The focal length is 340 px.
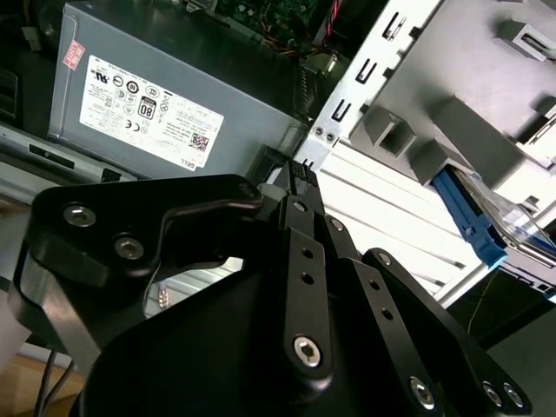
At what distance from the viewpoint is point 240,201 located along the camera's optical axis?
10.7 cm

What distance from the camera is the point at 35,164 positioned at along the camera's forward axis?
0.690 ft

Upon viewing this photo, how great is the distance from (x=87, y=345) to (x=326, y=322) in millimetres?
47

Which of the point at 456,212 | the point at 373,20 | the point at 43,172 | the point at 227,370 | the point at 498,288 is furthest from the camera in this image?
the point at 498,288

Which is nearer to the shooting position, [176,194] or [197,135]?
[176,194]

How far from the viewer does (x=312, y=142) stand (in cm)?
18.7

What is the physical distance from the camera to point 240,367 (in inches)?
2.52

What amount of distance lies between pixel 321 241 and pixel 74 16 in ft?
0.552

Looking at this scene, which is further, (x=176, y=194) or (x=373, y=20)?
(x=373, y=20)

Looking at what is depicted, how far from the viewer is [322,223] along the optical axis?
0.415 feet

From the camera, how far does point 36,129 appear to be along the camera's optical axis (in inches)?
8.49

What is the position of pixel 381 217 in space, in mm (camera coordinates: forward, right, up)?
(425, 130, -13)

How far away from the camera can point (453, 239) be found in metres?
0.438

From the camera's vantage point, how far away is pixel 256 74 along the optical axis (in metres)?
0.228

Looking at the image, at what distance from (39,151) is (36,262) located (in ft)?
0.557

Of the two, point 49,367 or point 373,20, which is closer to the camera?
point 373,20

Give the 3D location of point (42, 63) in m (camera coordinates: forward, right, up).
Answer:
(0.306, -0.211, 0.129)

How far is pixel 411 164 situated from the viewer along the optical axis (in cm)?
37.6

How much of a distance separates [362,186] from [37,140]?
314 millimetres

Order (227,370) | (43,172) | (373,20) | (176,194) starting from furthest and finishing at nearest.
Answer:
(43,172), (373,20), (176,194), (227,370)

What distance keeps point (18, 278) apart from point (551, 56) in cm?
38.8

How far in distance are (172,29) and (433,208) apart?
1.121 ft

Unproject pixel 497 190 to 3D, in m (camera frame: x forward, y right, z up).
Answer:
(0.230, 0.149, 0.011)
